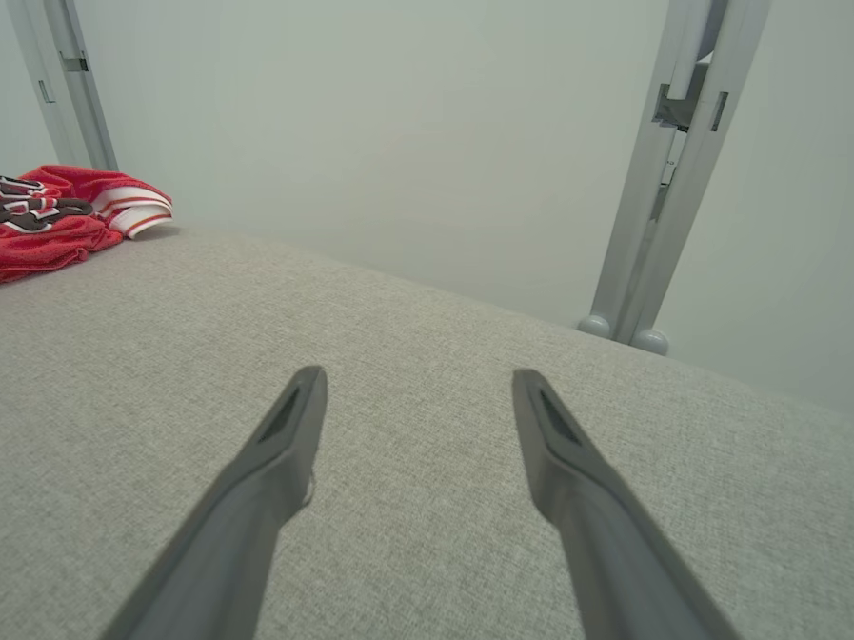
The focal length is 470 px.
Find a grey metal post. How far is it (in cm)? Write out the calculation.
Position in the image: (68, 87)
Edges: (34, 92), (92, 76)
Size in the image = sqrt((92 - 34)^2 + (92 - 76)^2) = 60 px
Actual size: about 11.0 cm
Depth = focal length * actual size / size in the image = 470 * 11.0 / 60 = 86.2 cm
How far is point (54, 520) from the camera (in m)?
0.180
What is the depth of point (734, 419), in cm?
24.5
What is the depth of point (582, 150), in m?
0.513
